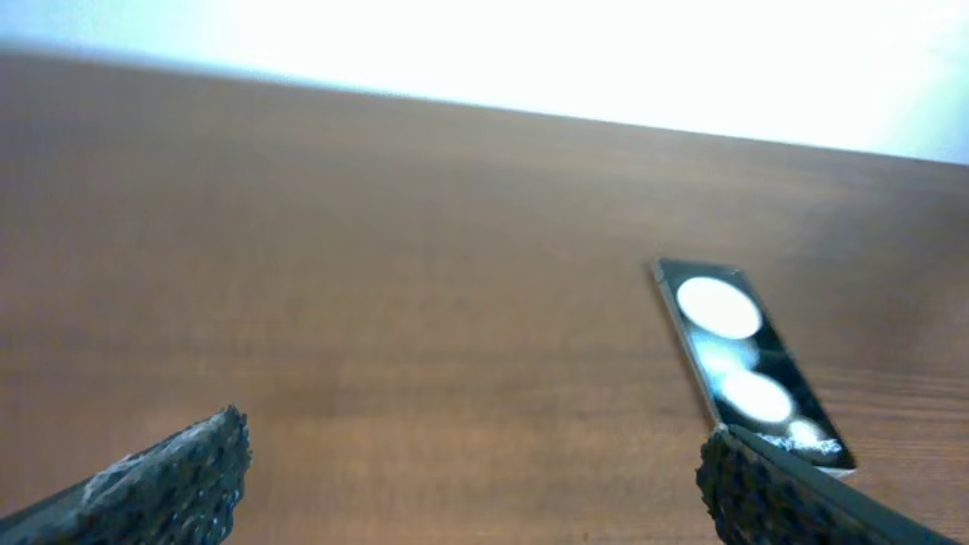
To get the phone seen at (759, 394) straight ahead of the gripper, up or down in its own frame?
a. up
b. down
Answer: b
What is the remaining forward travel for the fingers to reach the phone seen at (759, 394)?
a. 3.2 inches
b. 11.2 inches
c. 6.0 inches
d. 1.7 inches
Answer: c
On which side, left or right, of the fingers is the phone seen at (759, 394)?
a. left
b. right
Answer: b
